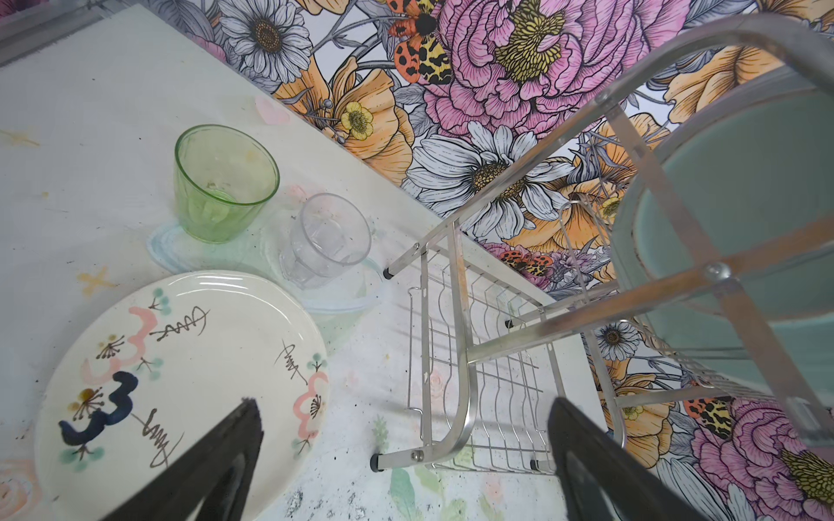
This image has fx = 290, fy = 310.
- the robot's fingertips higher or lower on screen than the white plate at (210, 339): lower
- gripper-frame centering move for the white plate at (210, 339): left by 17.6 centimetres; down by 9.9 centimetres
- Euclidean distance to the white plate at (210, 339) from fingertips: 25.0 centimetres
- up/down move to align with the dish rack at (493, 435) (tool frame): down by 35.4 centimetres
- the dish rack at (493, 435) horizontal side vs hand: right
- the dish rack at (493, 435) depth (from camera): 45.2 centimetres
